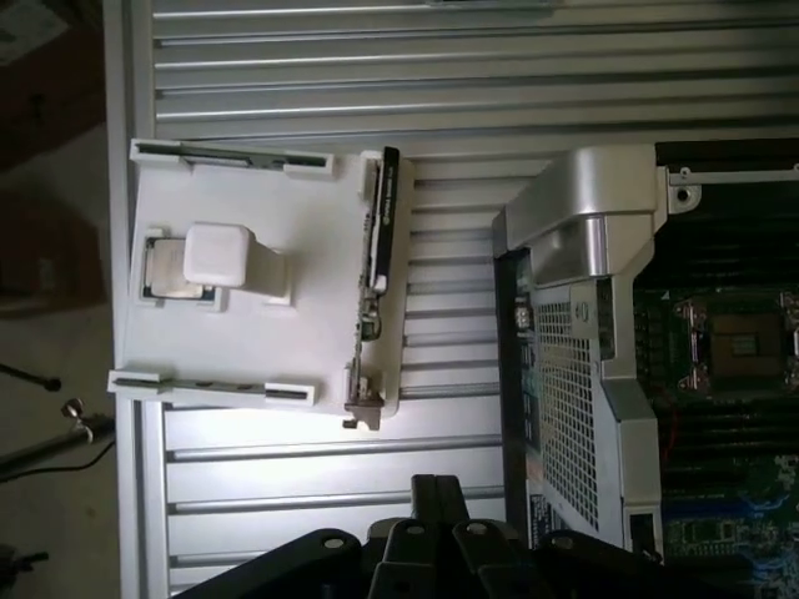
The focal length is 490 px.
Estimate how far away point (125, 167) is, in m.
0.376
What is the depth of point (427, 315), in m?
0.379
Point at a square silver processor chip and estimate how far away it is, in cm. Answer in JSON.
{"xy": [165, 281], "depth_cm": 35.2}
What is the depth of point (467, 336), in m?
0.377
